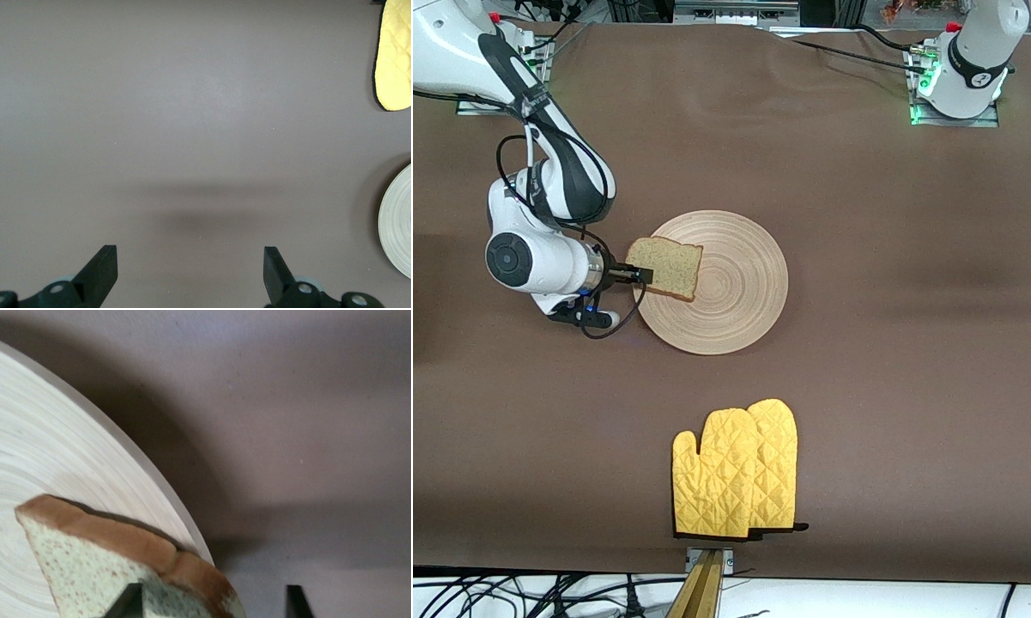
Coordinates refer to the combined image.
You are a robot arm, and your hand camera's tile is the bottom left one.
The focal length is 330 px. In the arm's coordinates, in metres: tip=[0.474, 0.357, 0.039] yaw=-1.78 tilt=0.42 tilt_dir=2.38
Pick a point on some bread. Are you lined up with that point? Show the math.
Bread: at (101, 562)
Spot straight below the gripper: (216, 598)
Offset right in the image ≈ -0.059 m
Offset up in the image ≈ 0.016 m
Image right, in the arm's axes = (cos(yaw), sin(yaw)) = (cos(-1.78), sin(-1.78)) = (-0.208, -0.978)
Image up, in the arm's axes = (-sin(yaw), cos(yaw)) = (0.978, -0.208)
Move = offset right * image right + offset up * image up = -0.059 * (-0.208, -0.978) + 0.016 * (0.978, -0.208) = (0.028, 0.054) m
Goal = tip + move = (0.474, 0.357) + (0.028, 0.054) = (0.502, 0.411) m
Length of the move = sqrt(0.028^2 + 0.054^2) = 0.061 m
Lined up (within 0.02 m)? 0.061 >= 0.02, so no
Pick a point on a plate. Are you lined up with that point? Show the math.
Plate: at (33, 470)
Spot straight below the gripper: (216, 598)
Offset right in the image ≈ -0.112 m
Offset up in the image ≈ 0.051 m
Image right, in the arm's axes = (cos(yaw), sin(yaw)) = (cos(-1.78), sin(-1.78)) = (-0.208, -0.978)
Image up, in the arm's axes = (-sin(yaw), cos(yaw)) = (0.978, -0.208)
Move = offset right * image right + offset up * image up = -0.112 * (-0.208, -0.978) + 0.051 * (0.978, -0.208) = (0.073, 0.099) m
Goal = tip + move = (0.474, 0.357) + (0.073, 0.099) = (0.547, 0.456) m
Length of the move = sqrt(0.073^2 + 0.099^2) = 0.123 m
Lined up (within 0.02 m)? 0.123 >= 0.02, so no
